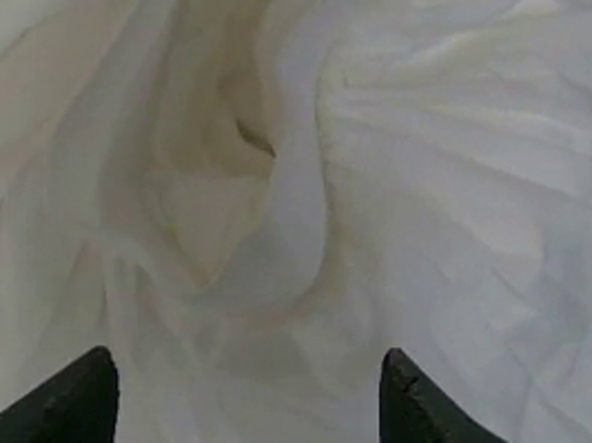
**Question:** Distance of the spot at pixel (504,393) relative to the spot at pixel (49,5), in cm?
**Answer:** Somewhere around 17.6 cm.

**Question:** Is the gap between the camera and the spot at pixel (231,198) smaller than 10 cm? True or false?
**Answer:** false

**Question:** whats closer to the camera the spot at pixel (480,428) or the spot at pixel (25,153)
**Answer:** The spot at pixel (480,428), it seems.

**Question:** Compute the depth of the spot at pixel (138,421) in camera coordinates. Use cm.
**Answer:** I'd say 24.0 cm.

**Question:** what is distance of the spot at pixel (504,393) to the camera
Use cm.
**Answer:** Roughly 27.3 cm from the viewpoint.

